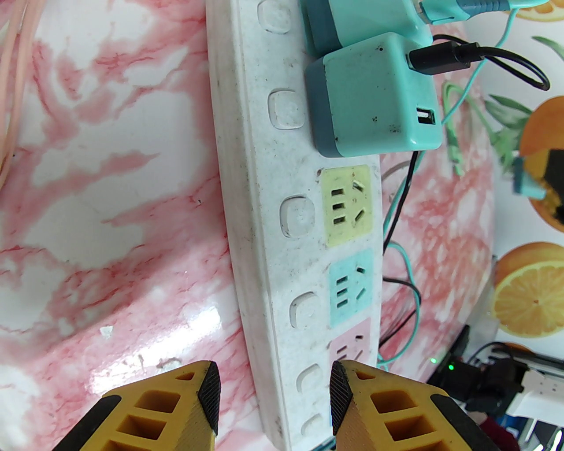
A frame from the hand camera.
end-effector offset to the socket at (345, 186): Right by 4 cm, up by 4 cm and forward by 6 cm.
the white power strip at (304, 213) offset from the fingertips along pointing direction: 4 cm.
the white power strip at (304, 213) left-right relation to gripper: Right.
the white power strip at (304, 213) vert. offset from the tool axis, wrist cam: Up by 3 cm.
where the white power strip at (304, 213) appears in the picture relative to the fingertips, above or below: Above.
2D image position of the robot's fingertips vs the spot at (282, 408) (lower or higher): Higher.
